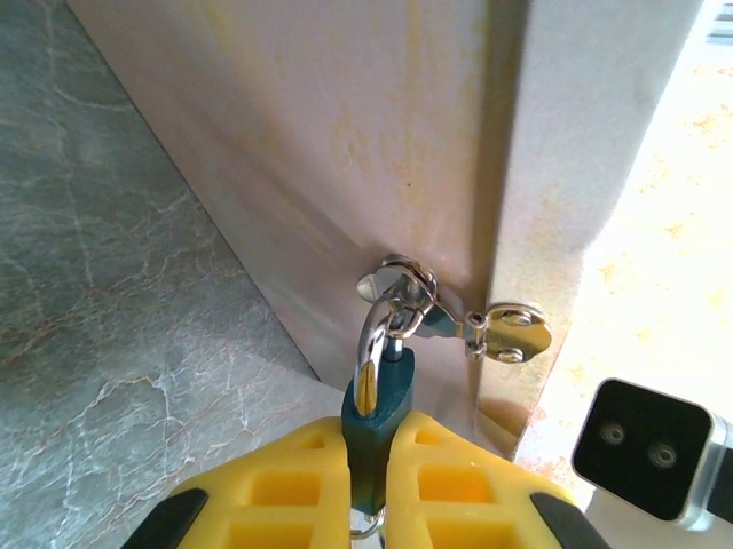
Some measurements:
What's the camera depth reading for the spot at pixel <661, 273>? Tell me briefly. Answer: 0.58 metres or so.
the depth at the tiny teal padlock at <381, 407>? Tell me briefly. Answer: 0.08 metres or so.
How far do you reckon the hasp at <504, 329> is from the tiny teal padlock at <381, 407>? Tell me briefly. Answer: Somewhere around 0.03 metres.
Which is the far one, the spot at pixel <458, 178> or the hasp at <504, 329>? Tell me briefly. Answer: The hasp at <504, 329> is more distant.
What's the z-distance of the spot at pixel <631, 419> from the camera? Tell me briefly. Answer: I'd estimate 0.17 metres.
